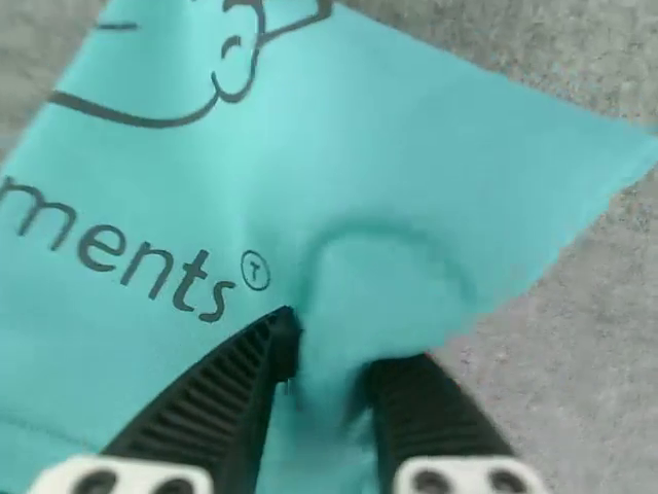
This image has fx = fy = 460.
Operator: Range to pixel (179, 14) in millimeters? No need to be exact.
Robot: 148
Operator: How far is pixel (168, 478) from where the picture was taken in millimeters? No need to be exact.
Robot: 73
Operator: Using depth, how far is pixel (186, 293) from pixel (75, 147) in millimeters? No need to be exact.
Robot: 56
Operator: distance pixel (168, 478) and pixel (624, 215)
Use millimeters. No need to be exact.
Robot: 248
